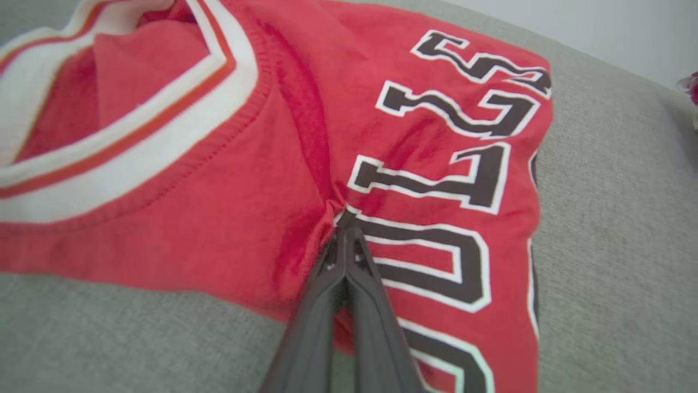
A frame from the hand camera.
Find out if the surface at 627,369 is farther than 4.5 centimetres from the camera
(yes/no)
Yes
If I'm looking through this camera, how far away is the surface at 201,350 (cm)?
9.0
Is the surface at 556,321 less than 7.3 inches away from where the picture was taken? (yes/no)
Yes
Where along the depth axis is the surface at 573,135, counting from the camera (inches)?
5.7
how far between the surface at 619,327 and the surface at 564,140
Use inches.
3.7
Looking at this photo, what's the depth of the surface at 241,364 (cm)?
8.8
